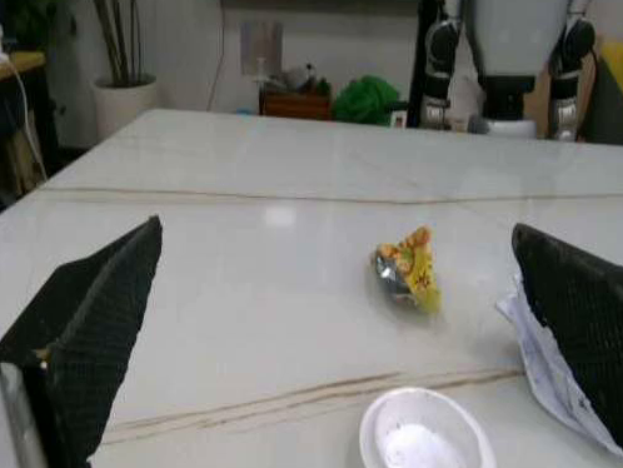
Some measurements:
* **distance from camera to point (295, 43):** 241 cm
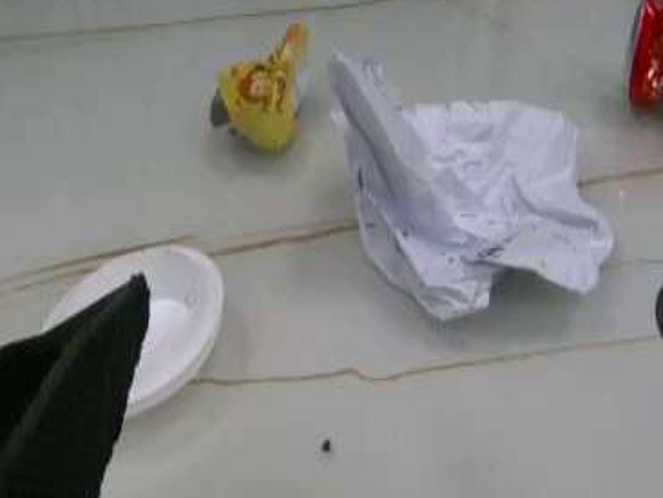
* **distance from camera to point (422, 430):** 25 cm
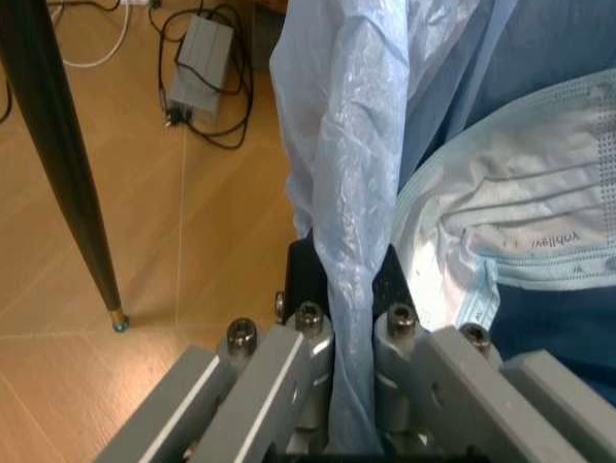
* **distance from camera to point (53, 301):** 75 cm
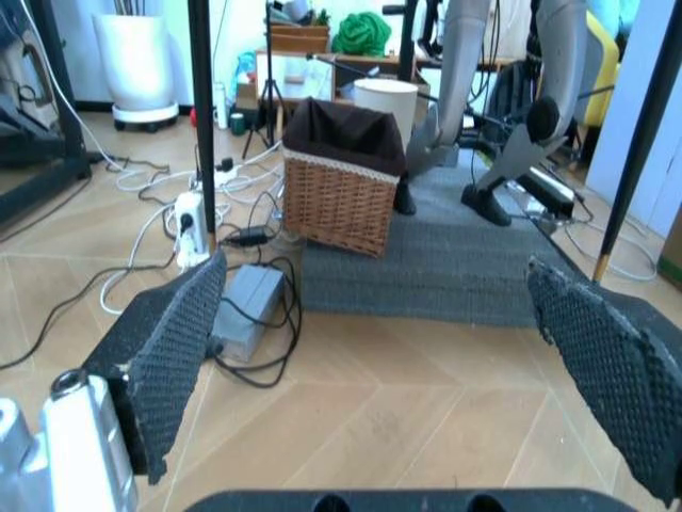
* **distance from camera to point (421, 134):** 104 cm
